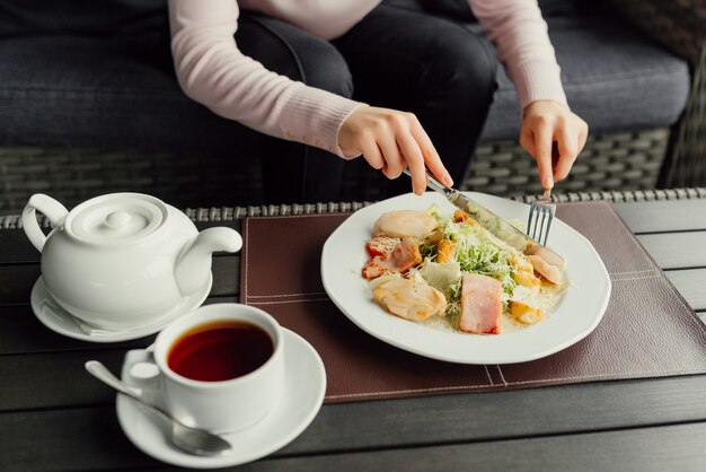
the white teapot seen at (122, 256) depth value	89 centimetres.
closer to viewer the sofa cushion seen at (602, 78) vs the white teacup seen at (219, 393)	The white teacup.
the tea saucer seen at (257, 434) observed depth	84 centimetres.
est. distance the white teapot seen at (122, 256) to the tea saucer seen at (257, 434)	19 centimetres.
